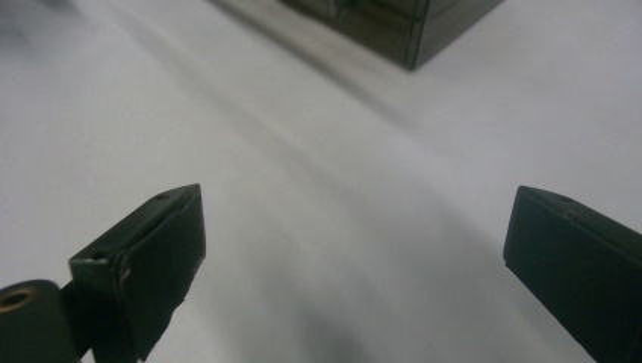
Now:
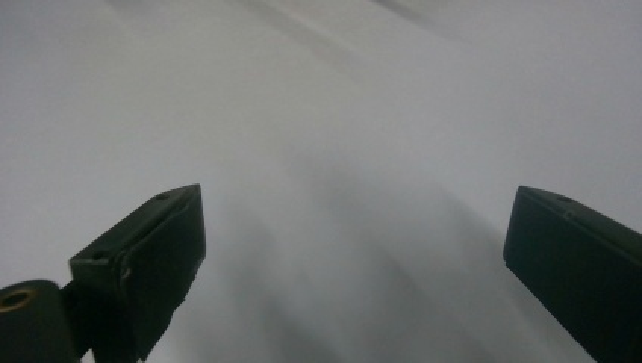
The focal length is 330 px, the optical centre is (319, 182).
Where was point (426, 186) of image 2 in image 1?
out of view
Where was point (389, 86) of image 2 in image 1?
[369, 223]
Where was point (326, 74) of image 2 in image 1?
[298, 205]
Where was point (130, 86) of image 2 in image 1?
[83, 221]
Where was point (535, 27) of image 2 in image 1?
[534, 136]
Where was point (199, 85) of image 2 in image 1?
hidden
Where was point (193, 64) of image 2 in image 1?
[153, 190]
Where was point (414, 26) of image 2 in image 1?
[399, 135]
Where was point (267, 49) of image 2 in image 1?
[235, 168]
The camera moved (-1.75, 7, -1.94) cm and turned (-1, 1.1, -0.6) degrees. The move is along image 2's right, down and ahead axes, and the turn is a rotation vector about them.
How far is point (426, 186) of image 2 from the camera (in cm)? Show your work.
Match in image 1: out of view, so can't triangulate
Estimated depth ≈ 14.8 cm
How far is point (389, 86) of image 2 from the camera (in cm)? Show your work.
Match in image 1: (369, 223)
Lens distortion: small
With the camera's turn undone = (369, 223) rotated by (1, -1.1, 0.6) degrees = (362, 218)
Disparity in y = 218 − 86 = 132 px
Pixels from centre = 218 − 182 = 36 px
Depth = (focal length × move down − pixels from centre × move ahead) ÷ disparity = (330 × 7 − 36 × (-1.94)) ÷ 132 = (2310 − (-69.84)) ÷ 132 = 2379.84 ÷ 132 = 18.0 cm
